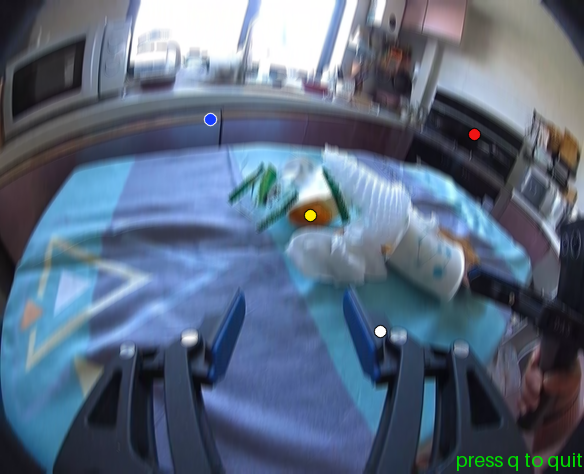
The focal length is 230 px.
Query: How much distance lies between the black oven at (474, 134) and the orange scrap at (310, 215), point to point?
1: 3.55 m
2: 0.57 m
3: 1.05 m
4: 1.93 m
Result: 4
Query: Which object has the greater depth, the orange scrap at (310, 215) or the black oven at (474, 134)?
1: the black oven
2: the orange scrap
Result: 1
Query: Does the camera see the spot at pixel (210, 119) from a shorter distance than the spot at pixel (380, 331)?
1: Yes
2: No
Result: 2
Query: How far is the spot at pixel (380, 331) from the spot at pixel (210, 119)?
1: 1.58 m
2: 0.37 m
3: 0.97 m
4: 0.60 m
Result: 4
